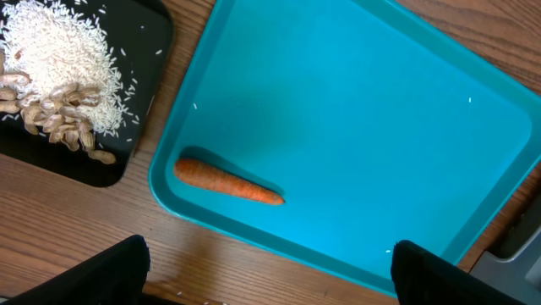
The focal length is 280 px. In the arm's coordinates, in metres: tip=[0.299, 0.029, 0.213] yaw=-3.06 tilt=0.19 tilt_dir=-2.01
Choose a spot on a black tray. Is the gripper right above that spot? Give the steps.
Black tray: at (132, 13)
Where the gripper would land: (252, 127)
Gap right in the image ≈ -0.112 m
Gap up in the image ≈ 0.110 m
Image right, in the arm's axes = (cos(yaw), sin(yaw)) = (cos(-3.06), sin(-3.06)) = (-0.997, -0.082)
Image up, in the arm's axes = (-sin(yaw), cos(yaw)) = (0.082, -0.997)
Move = gap right × image right + gap up × image up = -0.112 × (-0.997, -0.082) + 0.110 × (0.082, -0.997) = (0.121, -0.100) m
New position = tip + move = (0.299, 0.029) + (0.121, -0.100) = (0.420, -0.071) m
Distance to move = √(0.121² + (-0.100)²) = 0.157 m
Lined up (within 0.02 m)? 0.157 ≥ 0.02, so no
